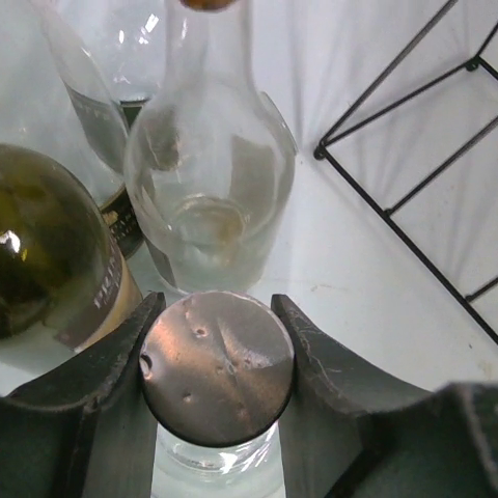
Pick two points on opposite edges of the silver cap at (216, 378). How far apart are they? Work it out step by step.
Physical span: about 3.2 cm
Edge pixels: (216, 292), (216, 446)
Apparent span = 446 - 292 = 154 px
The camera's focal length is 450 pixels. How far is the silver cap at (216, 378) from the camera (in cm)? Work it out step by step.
Distance = focal length * physical span / apparent span = 450 * 3.2 / 154 = 9.4 cm
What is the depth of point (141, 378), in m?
0.10
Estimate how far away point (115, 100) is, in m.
0.25
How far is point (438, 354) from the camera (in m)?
0.33
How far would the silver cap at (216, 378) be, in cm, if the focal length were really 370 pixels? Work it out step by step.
Distance = focal length * physical span / apparent span = 370 * 3.2 / 154 = 7.7 cm
